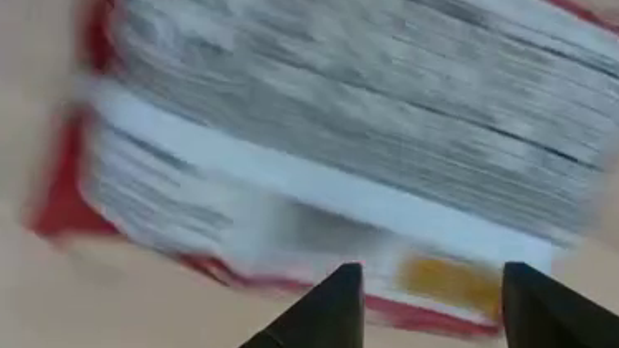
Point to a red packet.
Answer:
(361, 123)

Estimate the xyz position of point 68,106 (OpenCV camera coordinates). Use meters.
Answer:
(-0.070, -0.020, 0.172)

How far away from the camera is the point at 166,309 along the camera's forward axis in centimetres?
20.0

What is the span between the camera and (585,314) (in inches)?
2.94

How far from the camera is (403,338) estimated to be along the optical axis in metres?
0.198

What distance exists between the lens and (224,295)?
0.196 meters

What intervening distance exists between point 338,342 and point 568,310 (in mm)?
35

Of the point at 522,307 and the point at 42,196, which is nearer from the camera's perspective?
the point at 522,307

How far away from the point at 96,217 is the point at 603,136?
165mm

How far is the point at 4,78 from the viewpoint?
170mm

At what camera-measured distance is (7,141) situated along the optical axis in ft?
0.583

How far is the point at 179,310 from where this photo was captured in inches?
7.86

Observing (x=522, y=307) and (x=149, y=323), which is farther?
(x=149, y=323)

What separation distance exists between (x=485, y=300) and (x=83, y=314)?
5.60 inches

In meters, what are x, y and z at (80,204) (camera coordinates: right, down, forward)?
(-0.073, 0.010, 0.185)

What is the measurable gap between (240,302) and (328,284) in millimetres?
110

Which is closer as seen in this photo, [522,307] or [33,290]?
[522,307]

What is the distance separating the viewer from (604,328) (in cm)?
7.0
